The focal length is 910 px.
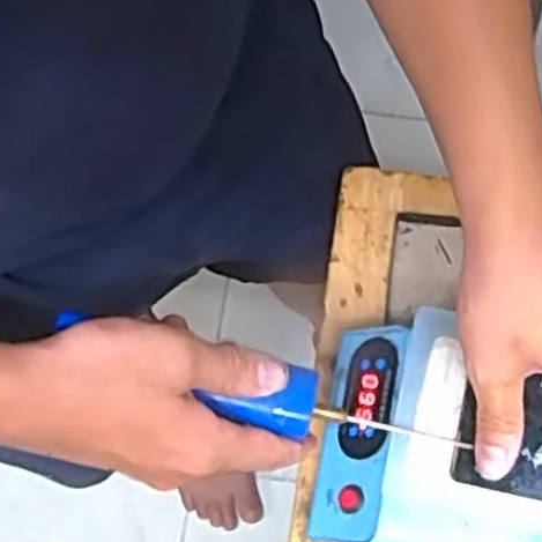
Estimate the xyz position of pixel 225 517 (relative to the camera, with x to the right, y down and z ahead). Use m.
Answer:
(-0.061, 0.337, 1.238)

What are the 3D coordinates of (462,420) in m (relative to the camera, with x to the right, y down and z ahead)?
(0.101, 0.078, 0.468)

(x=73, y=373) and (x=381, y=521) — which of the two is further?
(x=381, y=521)

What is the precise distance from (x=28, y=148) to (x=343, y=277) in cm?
33.6

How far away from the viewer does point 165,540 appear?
4.113ft

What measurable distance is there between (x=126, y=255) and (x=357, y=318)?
0.175m

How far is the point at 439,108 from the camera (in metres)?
0.405

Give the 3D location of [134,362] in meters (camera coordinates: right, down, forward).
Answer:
(-0.058, 0.039, 0.395)

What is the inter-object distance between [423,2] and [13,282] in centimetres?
25.4

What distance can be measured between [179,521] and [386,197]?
2.495ft

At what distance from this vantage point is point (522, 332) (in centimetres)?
41.5

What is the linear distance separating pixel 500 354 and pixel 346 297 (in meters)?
0.220

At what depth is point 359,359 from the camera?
0.558m

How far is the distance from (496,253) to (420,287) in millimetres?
227

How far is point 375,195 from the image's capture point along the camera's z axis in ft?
2.157

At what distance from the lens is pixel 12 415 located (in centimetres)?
38.6

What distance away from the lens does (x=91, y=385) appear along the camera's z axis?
390 millimetres

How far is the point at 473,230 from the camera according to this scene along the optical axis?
417mm

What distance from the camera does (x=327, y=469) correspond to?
548mm
